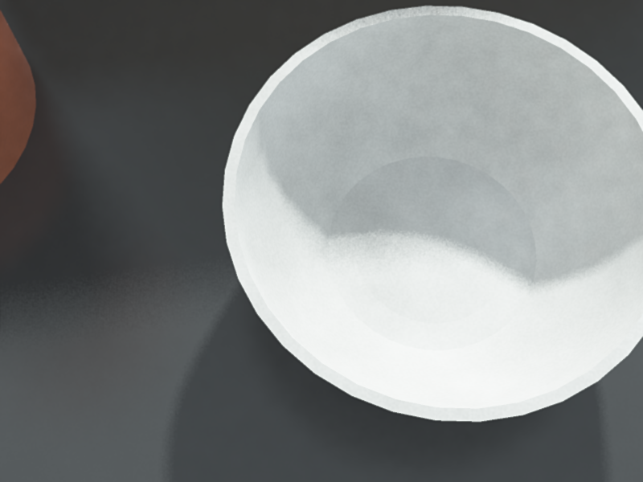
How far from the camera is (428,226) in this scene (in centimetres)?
26.8

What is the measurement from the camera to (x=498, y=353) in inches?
9.75

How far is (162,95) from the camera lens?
0.949ft

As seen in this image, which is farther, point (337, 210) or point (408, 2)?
point (408, 2)

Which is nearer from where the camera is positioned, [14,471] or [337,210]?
[14,471]

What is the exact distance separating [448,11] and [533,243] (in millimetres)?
72

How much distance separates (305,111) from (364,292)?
0.181ft

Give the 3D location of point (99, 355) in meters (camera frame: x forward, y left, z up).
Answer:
(0.256, 0.064, -0.033)

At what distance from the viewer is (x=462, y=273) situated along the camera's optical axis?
0.262 metres

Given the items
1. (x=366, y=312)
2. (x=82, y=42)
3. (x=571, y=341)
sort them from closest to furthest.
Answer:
(x=571, y=341) < (x=366, y=312) < (x=82, y=42)

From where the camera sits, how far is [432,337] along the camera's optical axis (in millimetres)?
255

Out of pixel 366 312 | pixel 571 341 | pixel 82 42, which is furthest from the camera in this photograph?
pixel 82 42

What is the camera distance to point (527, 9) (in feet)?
0.995

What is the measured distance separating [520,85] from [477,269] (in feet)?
0.181

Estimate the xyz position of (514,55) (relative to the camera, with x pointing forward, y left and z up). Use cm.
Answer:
(25.6, -5.5, 5.3)

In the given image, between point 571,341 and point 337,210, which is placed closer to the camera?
point 571,341

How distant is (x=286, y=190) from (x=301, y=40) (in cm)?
6.7

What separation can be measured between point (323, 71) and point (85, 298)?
0.096 meters

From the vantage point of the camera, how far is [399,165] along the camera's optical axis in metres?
0.275

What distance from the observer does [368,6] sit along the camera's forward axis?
30.3 cm

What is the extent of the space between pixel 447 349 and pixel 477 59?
0.084m

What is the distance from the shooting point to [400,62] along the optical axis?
26.1 cm

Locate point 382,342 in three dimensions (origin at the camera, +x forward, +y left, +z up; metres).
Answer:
(0.252, -0.017, -0.029)
